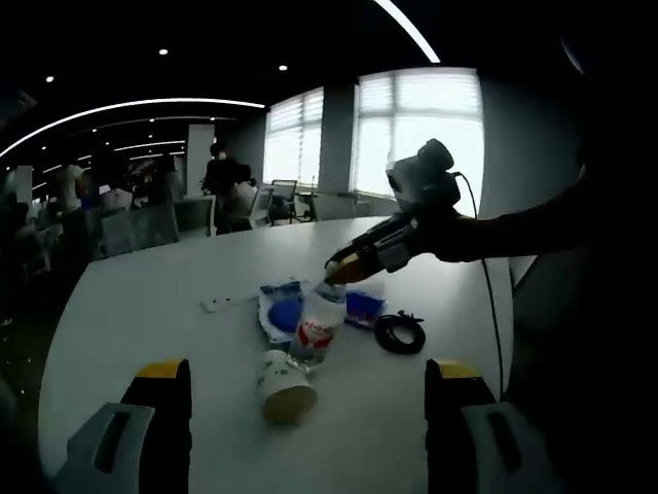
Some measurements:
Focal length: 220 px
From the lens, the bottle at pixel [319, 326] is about 25.8 cm away.
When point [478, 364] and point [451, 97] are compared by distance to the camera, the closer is point [478, 364].
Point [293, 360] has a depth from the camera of 27.2 cm.
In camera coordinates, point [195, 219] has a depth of 154.5 cm.
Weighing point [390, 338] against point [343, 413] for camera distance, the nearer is point [343, 413].
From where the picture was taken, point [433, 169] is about 19.1 cm away.
